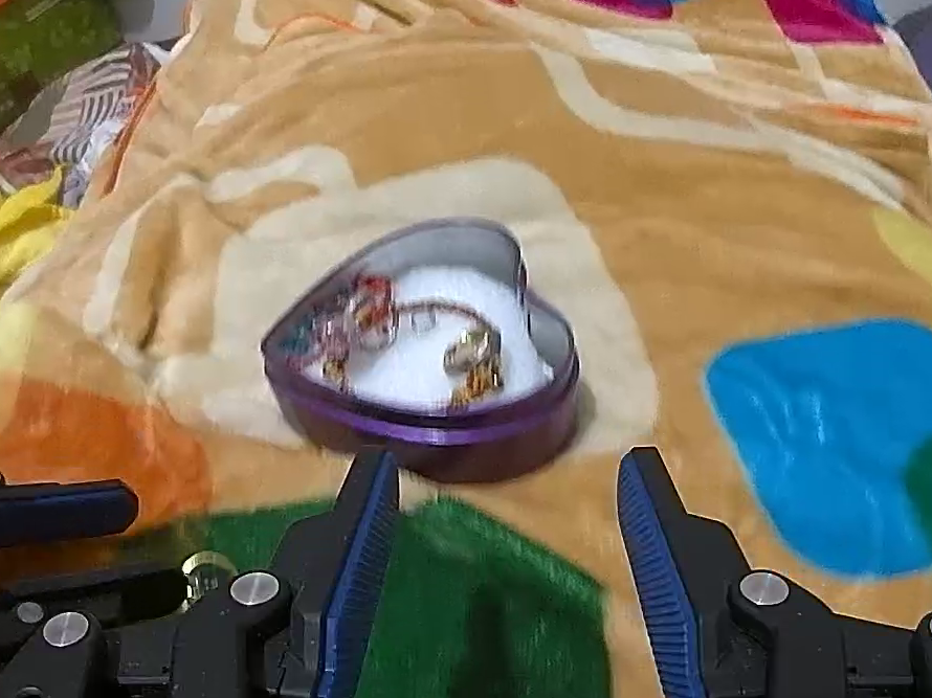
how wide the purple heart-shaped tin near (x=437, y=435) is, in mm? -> About 88 mm
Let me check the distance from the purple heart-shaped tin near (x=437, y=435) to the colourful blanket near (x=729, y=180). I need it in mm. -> About 188 mm
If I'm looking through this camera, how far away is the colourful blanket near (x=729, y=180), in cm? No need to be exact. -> About 28 cm
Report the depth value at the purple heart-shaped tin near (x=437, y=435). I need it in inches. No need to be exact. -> About 7 in
